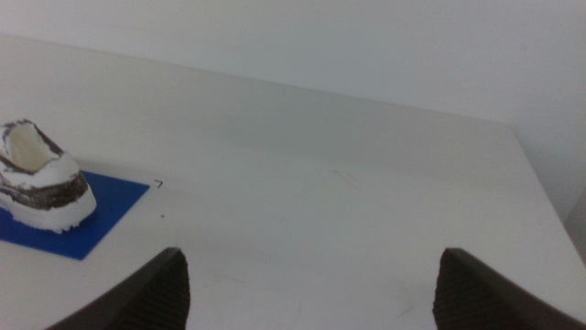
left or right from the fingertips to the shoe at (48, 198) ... Left.
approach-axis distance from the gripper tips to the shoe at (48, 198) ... 18.0 centimetres.
